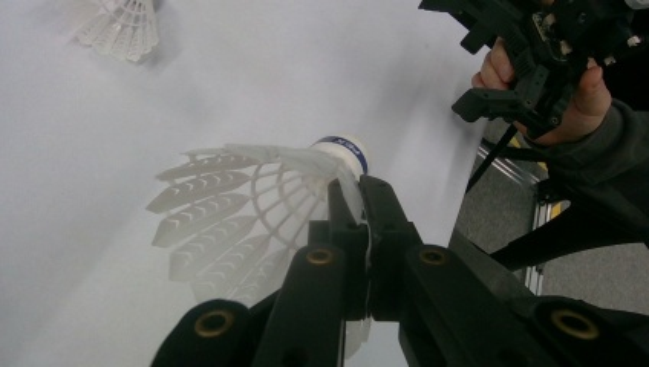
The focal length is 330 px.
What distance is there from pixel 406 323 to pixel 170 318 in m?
0.186

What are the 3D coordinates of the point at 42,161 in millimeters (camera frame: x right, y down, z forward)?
(-181, -14, 211)

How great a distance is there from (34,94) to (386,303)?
26.9 cm

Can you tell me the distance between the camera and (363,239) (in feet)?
0.274

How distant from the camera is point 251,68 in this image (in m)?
0.294

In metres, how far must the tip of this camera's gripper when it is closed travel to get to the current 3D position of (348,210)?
0.018

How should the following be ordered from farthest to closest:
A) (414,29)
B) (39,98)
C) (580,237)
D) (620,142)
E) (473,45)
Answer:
(580,237) > (414,29) > (620,142) > (473,45) > (39,98)

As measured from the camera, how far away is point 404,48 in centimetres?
38.0

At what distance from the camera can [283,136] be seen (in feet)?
0.930

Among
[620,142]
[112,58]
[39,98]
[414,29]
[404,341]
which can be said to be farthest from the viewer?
[414,29]

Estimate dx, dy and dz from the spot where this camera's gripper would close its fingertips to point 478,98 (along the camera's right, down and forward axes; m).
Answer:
(0.091, -0.063, 0.103)

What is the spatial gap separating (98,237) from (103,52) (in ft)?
0.464

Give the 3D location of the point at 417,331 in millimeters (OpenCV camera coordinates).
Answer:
(19, 31, 69)

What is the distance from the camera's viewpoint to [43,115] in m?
0.220

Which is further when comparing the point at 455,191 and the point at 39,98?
the point at 455,191

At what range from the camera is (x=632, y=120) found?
311 mm

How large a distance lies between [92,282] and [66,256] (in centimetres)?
2.2

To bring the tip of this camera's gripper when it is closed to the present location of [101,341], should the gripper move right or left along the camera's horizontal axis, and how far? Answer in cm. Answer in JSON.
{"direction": "left", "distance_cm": 14.0}

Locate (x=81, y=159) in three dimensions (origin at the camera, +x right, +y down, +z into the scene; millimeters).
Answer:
(-162, -16, 220)

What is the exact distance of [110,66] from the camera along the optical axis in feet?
0.813

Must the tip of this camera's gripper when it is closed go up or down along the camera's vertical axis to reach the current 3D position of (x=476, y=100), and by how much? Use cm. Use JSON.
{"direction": "up", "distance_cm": 6.2}

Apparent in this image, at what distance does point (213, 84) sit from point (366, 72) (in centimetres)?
15.7

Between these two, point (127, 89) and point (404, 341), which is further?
point (127, 89)

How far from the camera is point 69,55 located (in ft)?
0.784

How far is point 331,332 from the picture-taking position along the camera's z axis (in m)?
0.051

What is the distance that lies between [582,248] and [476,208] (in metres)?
0.857

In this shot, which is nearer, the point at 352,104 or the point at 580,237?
the point at 352,104
